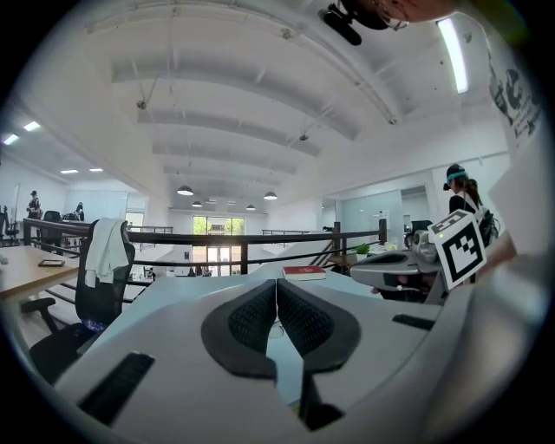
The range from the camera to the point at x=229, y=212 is 6606 mm.
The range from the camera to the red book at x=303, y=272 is 829 mm.
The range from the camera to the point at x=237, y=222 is 6664 mm.
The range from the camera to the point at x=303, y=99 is 2347 mm.
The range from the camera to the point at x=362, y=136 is 3175 mm.
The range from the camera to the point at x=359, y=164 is 3359 mm.
